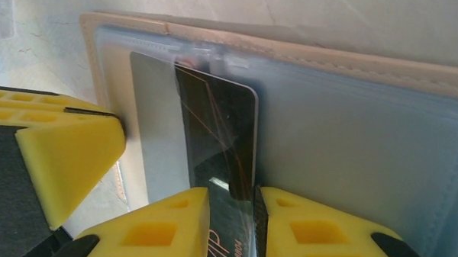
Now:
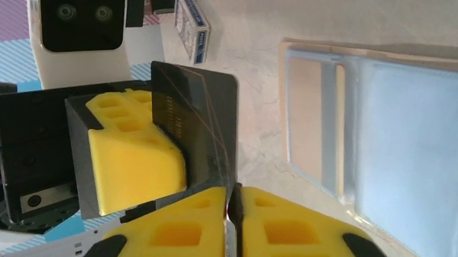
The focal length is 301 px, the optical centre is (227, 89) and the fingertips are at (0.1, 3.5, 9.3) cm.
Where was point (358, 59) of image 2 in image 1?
[216, 51]
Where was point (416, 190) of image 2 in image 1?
out of view
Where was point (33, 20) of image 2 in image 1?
out of view
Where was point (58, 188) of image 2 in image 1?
out of view
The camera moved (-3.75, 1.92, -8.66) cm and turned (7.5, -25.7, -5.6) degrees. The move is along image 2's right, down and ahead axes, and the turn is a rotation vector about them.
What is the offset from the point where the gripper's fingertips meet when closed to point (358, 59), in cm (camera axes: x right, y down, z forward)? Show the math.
In image 1: (216, 51)
Lens distortion: small
Without the rotation = (216, 51) rotated by (-7.5, 25.7, 5.6) degrees = (360, 96)
Shift in y = 96 − 59 = 37 px
Pixels from centre = 96 − 89 = 7 px
Depth = (focal length × move down − pixels from centre × move ahead) ÷ shift = (301 × 1.92 − 7 × (-8.66)) ÷ 37 = (577.92 − (-60.62)) ÷ 37 = 638.54 ÷ 37 = 17.3 cm
Right of the camera = (x − centre x) × depth ÷ focal length = (358 − 227) × 17.3 ÷ 301 = 7.5 cm
Down from the camera = (y − centre y) × depth ÷ focal length = (59 − 89) × 17.3 ÷ 301 = -1.7 cm
Offset = (right, down, depth) − fingertips = (7.5, -1.7, 17.3) − (0.1, 3.5, 9.3) = (7.4, -5.2, 8.0) cm
Between the fingers? no
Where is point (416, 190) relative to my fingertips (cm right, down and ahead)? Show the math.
In image 1: out of view, so can't triangulate
Estimated depth ≈ 14.3 cm
Right of the camera ≈ 9.1 cm
Down from the camera ≈ 4.9 cm
Offset = (right, down, depth) − fingertips = (9.1, 4.9, 14.3) − (0.1, 3.5, 9.3) = (9.0, 1.4, 5.0) cm
Between the fingers? no
